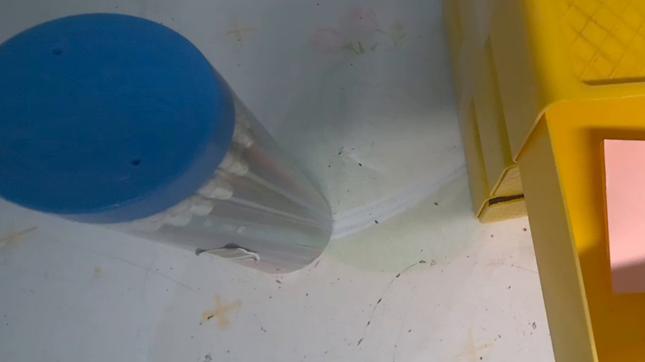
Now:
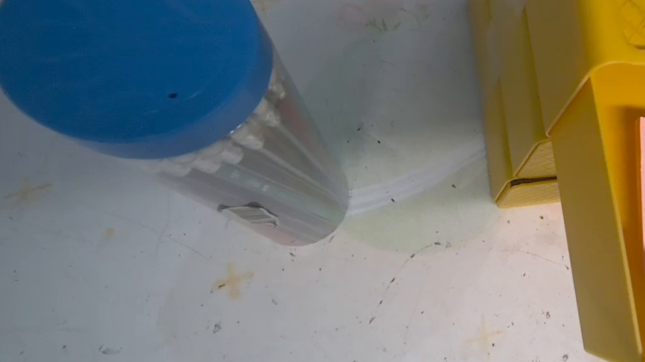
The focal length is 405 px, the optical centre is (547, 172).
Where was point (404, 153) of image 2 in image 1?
[385, 174]
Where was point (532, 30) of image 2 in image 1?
[496, 59]
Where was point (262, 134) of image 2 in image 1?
[231, 184]
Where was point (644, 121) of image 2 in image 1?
[607, 143]
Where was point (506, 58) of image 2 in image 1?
[477, 81]
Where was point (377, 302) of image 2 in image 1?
[364, 324]
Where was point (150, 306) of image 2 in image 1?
[140, 341]
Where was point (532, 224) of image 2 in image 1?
[515, 236]
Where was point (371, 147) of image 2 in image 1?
[352, 171]
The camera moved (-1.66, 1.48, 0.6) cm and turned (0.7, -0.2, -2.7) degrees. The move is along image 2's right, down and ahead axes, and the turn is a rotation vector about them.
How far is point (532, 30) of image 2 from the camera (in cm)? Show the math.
In image 1: (496, 59)
Lens distortion: small, but non-square pixels can throw off triangulation
Estimated depth ≈ 22.2 cm
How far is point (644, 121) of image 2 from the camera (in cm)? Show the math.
In image 1: (607, 143)
Lens distortion: small
Corrected for the turn = (607, 143) rotated by (-0.7, 0.2, 2.7) degrees = (610, 151)
Shift in x = 610 - 644 = -34 px
Pixels from centre = 610 - 547 = 63 px
Depth = (focal length * move right - pixels from centre * move ahead) / shift = (405 * (-1.66) - 63 * 0.6) / (-34) = (-672.3 - 37.8) / (-34) = -710.1 / (-34) = 20.9 cm
